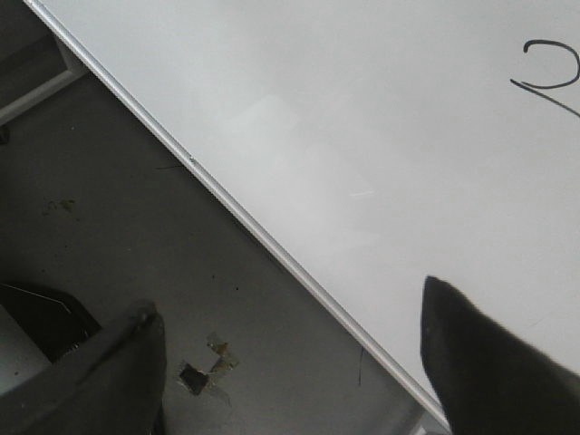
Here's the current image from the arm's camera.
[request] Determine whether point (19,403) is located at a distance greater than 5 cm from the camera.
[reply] Yes
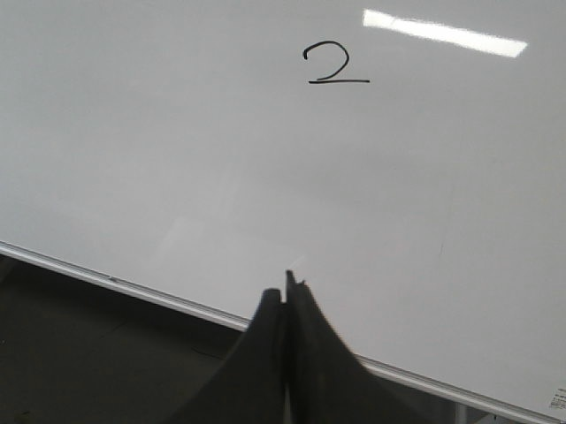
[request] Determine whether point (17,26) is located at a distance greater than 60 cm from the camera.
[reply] No
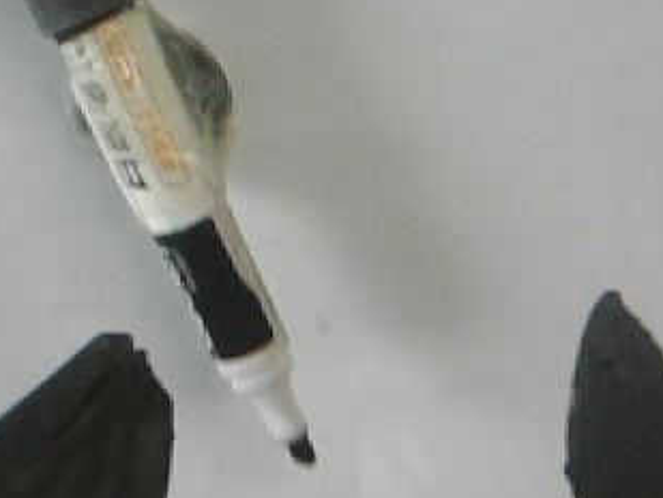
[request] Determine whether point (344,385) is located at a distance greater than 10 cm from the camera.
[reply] Yes
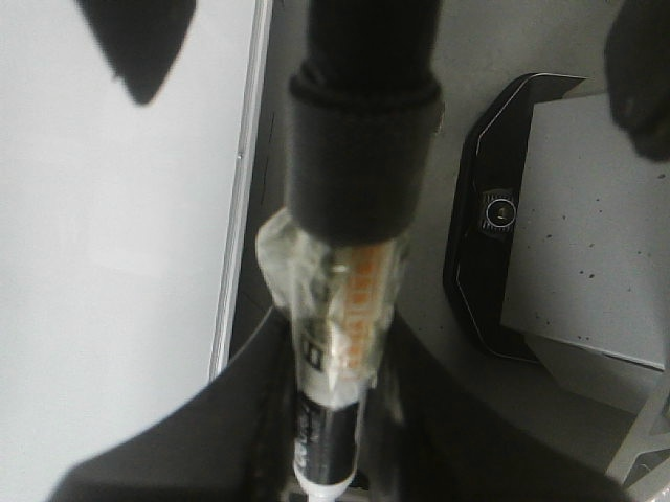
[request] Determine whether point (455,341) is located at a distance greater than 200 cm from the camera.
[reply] No
